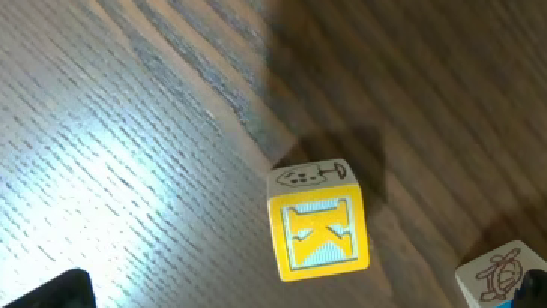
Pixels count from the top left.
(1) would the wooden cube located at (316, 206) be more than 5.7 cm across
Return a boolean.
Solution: False
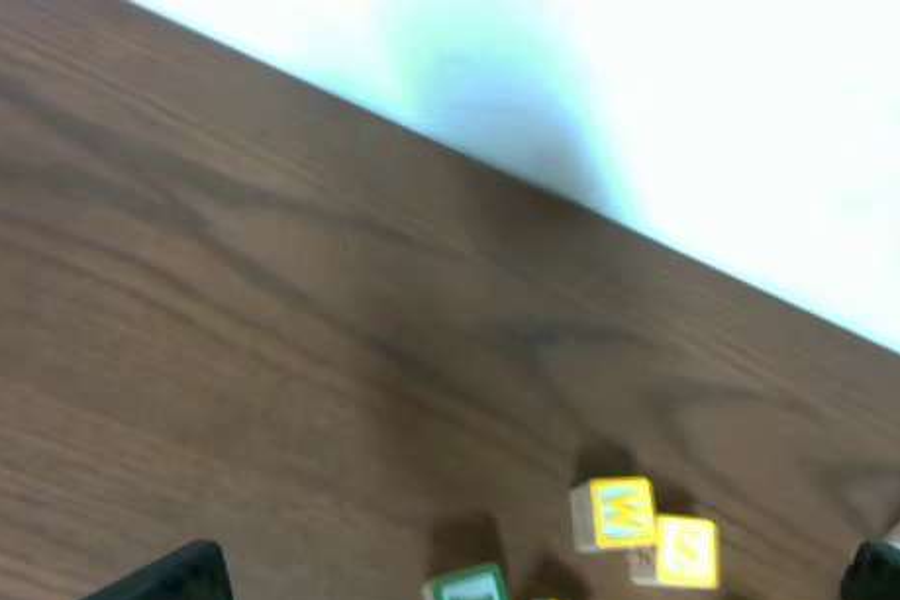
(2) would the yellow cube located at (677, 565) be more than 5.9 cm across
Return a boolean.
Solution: False
